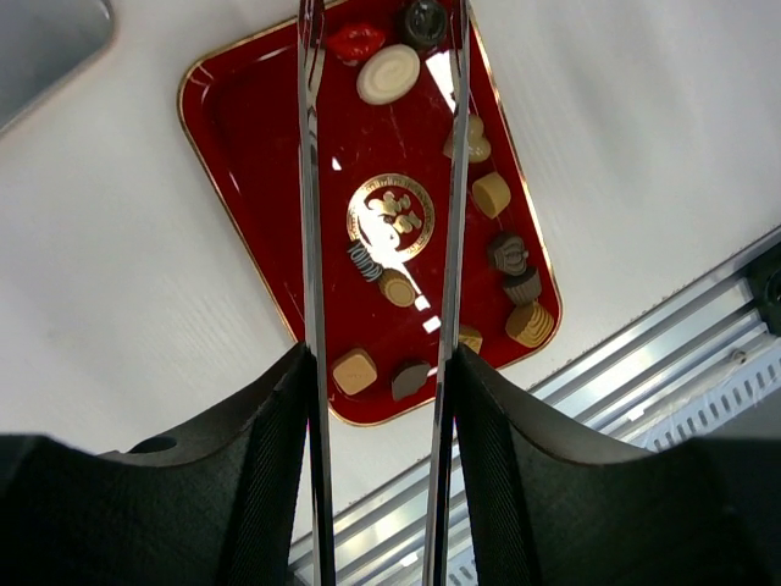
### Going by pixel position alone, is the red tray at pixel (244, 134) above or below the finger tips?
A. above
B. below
A

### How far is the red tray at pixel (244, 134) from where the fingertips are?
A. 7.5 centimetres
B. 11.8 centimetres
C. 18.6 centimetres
C

